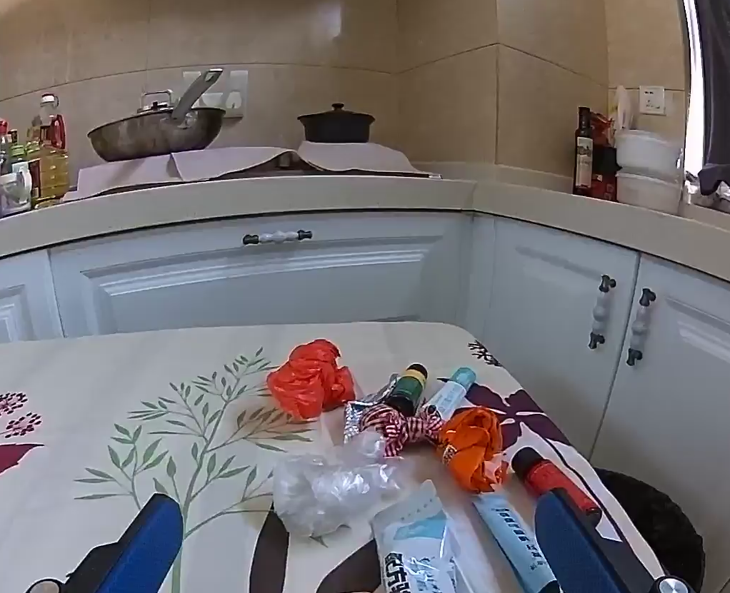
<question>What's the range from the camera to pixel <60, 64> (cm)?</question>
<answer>about 89 cm</answer>
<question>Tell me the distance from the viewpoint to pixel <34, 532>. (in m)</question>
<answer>about 0.18 m</answer>
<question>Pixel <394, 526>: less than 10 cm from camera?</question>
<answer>no</answer>
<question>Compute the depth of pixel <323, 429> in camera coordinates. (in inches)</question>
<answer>about 12 in</answer>
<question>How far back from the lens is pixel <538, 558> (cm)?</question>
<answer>about 17 cm</answer>
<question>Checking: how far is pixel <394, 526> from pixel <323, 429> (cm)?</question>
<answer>about 12 cm</answer>
